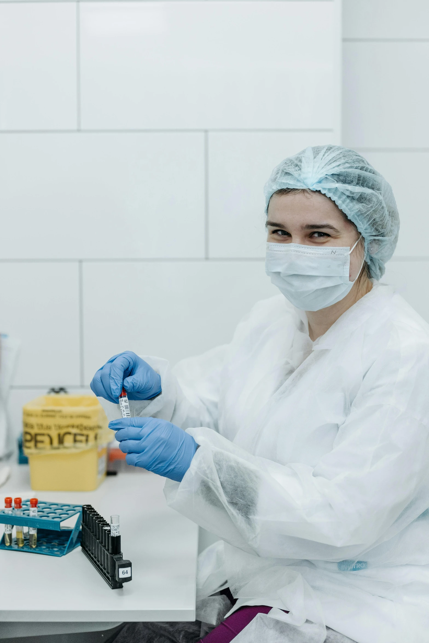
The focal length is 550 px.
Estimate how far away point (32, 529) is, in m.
1.052
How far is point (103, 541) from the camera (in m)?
0.947
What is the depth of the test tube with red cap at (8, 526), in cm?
105.8
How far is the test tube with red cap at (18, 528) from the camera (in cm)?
105.9
